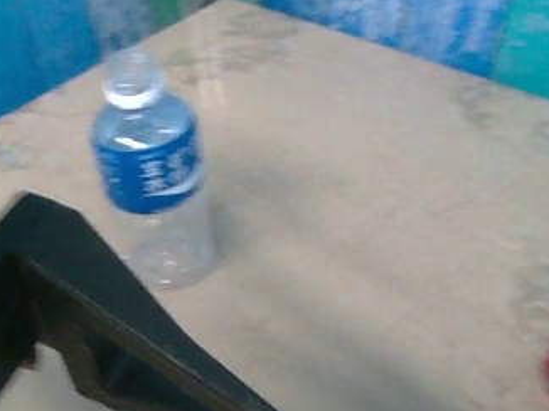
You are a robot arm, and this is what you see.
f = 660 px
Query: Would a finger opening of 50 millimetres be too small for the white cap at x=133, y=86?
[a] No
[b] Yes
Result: [a] No
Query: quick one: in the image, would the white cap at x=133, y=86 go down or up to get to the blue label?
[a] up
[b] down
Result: [b] down
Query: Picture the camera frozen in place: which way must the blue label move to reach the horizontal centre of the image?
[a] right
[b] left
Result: [a] right
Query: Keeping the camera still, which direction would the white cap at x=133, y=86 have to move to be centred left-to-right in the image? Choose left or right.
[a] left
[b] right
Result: [b] right
